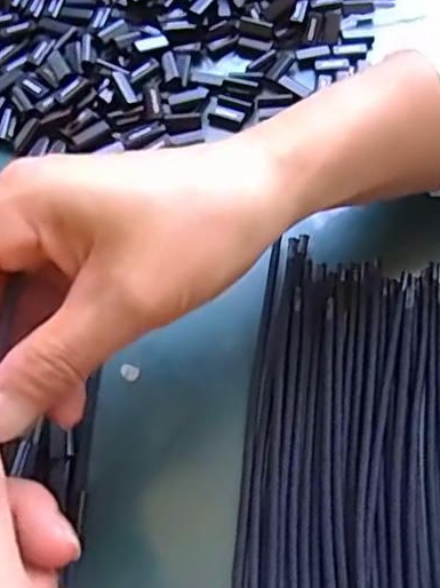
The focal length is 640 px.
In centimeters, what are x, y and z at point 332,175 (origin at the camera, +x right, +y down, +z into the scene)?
(3.9, -4.2, 21.9)

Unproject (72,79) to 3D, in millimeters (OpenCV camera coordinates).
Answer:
(-78, -115, 340)

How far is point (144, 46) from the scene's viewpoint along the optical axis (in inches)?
13.48

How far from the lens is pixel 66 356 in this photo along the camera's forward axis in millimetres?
194

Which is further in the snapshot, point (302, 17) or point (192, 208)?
point (302, 17)

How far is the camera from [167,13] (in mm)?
356

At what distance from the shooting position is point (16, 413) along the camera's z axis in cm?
19.5

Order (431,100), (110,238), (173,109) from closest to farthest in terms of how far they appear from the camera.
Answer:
(110,238), (431,100), (173,109)

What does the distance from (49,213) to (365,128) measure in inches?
4.31

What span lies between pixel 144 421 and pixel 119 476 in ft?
0.097

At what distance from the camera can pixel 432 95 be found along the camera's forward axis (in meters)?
0.228

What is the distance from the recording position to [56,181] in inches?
7.57

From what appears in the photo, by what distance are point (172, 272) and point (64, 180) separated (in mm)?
42

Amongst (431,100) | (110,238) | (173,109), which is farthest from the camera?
(173,109)

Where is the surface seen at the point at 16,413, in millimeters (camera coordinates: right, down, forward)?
(-56, 32, 195)

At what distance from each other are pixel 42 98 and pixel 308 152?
7.38 inches

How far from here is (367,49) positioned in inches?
13.55

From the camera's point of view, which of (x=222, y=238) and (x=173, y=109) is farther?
(x=173, y=109)

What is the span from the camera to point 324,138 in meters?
0.214

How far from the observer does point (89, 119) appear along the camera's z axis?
335 millimetres

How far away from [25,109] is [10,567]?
23.8 centimetres

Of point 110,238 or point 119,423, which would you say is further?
point 119,423

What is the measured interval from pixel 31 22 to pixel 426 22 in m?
0.232
